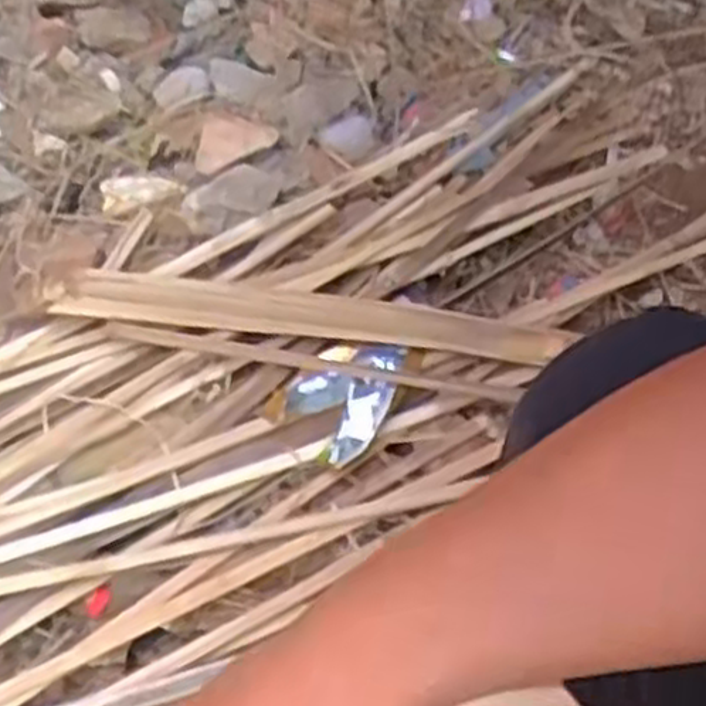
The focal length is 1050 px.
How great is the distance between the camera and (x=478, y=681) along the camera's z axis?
34.0 cm

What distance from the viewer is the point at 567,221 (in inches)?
40.19

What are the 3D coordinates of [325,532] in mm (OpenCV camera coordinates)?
(-21, 142, 840)

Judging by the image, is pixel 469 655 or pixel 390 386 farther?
pixel 390 386

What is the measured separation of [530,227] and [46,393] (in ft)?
1.545

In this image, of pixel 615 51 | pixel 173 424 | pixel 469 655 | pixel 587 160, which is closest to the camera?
pixel 469 655

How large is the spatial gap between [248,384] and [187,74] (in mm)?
456

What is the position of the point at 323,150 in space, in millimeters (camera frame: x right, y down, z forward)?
(-29, -210, 1099)

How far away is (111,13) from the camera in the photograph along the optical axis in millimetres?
1314

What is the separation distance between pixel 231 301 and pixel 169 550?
8.76 inches

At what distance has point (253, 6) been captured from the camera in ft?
4.141

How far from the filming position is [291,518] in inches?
33.28

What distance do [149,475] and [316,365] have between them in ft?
0.533

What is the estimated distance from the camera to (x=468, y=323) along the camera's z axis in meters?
0.896

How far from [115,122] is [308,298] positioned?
40.8 cm

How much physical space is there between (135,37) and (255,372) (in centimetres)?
56.3

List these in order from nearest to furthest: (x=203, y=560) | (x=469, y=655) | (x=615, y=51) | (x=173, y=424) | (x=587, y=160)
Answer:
(x=469, y=655)
(x=203, y=560)
(x=173, y=424)
(x=587, y=160)
(x=615, y=51)

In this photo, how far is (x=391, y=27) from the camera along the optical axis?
1.213 meters

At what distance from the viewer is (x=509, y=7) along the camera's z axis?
1.239m

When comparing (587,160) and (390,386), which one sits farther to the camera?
(587,160)

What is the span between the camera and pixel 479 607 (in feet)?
1.094

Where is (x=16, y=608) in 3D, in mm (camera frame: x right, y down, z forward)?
(-261, 200, 852)
